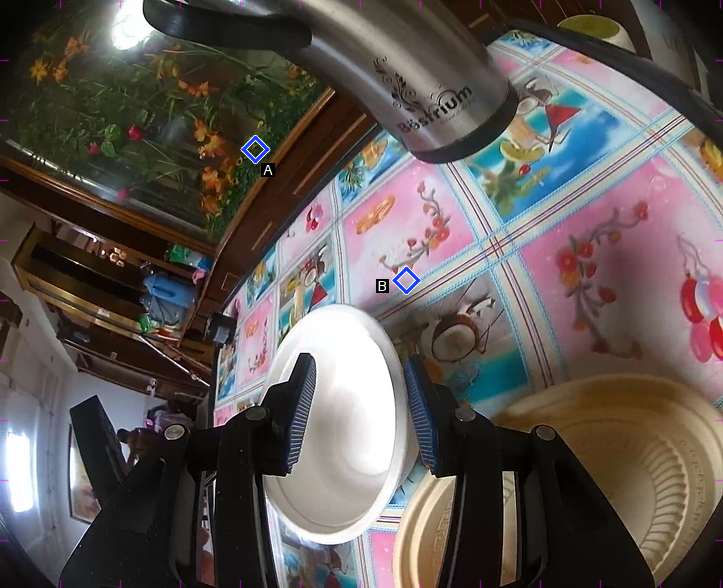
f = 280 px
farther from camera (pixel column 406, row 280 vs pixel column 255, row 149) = pixel column 255, row 149
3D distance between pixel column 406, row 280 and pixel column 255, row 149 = 105.2 cm
